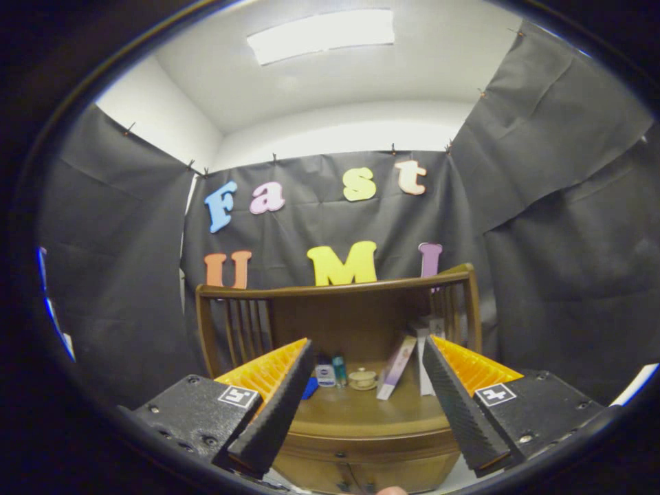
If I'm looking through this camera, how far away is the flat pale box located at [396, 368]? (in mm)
It's 456 millimetres away.
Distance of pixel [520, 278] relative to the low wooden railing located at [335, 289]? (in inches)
Straight line: 32.3 inches.
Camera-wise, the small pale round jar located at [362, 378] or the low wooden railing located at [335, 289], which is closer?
I'd say the low wooden railing.
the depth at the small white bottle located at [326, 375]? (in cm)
Close to 59.1 centimetres.
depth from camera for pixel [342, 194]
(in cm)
Roughly 125.7 centimetres.
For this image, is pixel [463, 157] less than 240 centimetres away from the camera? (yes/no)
Yes.
